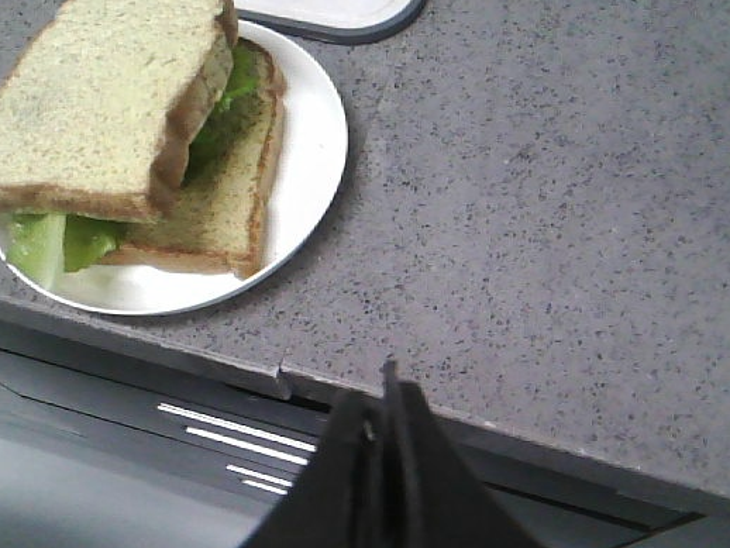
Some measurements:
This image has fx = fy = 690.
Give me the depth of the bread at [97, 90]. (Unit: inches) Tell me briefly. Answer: The range from the camera to the bread at [97, 90] is 12.3 in.
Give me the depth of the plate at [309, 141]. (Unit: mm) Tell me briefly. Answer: The z-distance from the camera to the plate at [309, 141] is 372 mm.
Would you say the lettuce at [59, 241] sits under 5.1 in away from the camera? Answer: nope
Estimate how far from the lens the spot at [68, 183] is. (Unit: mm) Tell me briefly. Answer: The camera sees the spot at [68, 183] at a depth of 285 mm.
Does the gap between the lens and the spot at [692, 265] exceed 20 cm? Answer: yep
